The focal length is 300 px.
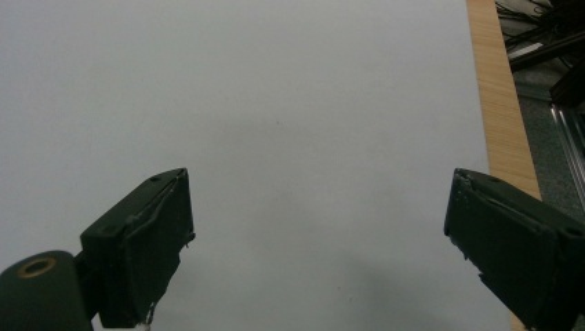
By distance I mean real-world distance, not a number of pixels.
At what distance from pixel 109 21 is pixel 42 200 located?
0.146 metres

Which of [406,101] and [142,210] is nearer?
[142,210]

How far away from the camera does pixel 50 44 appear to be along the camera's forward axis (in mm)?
200

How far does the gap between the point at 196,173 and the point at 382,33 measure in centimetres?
16.7

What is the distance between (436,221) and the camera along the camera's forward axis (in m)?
0.143

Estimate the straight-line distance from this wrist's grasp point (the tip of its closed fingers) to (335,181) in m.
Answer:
0.041

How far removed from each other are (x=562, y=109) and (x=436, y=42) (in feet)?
3.335

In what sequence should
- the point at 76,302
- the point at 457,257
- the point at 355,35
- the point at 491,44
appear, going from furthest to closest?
the point at 491,44 → the point at 355,35 → the point at 457,257 → the point at 76,302

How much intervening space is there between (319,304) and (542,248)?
0.269 ft

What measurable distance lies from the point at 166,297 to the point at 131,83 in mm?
129

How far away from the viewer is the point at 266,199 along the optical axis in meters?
0.144

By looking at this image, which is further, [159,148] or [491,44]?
[491,44]

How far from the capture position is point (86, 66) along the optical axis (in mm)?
189

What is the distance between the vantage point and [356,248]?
0.438 feet

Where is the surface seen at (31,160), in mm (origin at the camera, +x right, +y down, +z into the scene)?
(-131, -2, 149)

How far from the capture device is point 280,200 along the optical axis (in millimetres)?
144

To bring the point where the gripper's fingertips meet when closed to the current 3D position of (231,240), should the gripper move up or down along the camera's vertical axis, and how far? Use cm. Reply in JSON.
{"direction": "down", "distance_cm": 2.7}

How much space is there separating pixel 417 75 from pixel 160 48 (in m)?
0.172

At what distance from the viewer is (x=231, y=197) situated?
143 millimetres

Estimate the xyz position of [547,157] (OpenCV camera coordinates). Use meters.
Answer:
(0.729, -0.021, 0.850)

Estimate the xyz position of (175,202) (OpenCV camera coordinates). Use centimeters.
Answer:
(-3.2, 1.0, 8.2)

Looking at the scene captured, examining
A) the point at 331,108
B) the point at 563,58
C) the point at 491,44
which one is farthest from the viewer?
the point at 563,58

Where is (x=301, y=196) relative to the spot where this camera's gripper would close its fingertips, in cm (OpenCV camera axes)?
(-0.4, 0.9, 3.3)

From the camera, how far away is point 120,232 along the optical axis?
0.061 metres

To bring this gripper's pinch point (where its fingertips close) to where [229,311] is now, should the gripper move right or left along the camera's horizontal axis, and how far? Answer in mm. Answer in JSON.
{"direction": "left", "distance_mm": 33}

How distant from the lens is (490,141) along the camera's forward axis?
0.183 meters

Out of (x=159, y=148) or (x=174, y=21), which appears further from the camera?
(x=174, y=21)
